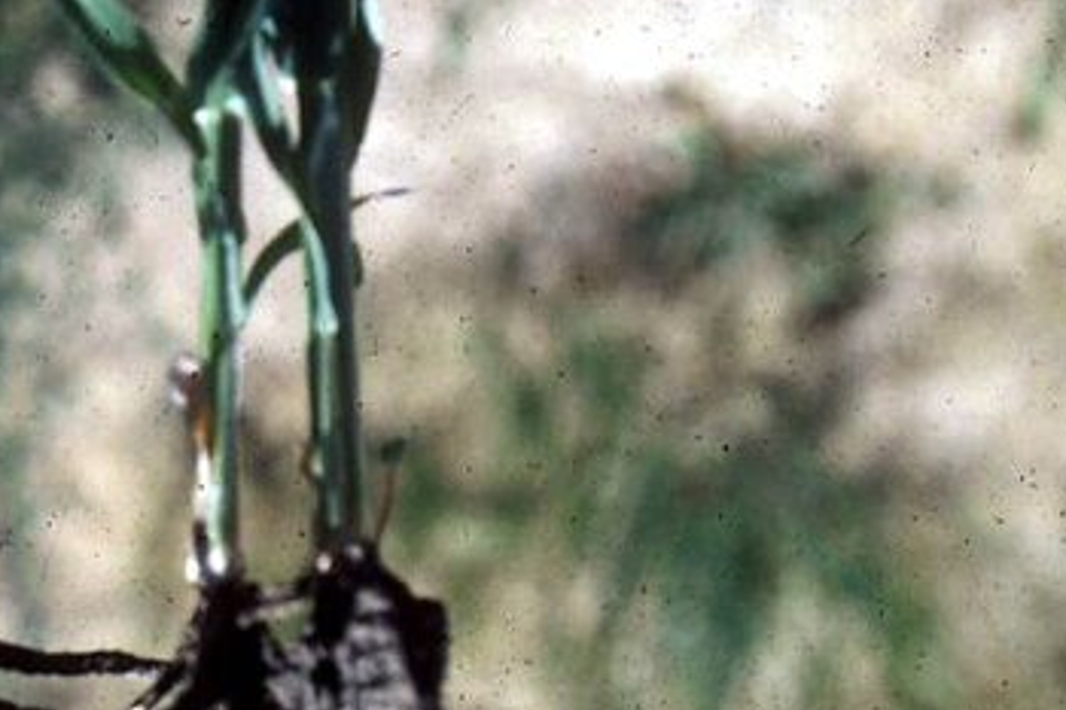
### Looking at this photo, what's the depth of the stalk at [217, 336]? Measure in m. A rough figure will do. Reply in plain English.
The stalk at [217, 336] sits 0.36 m from the camera.

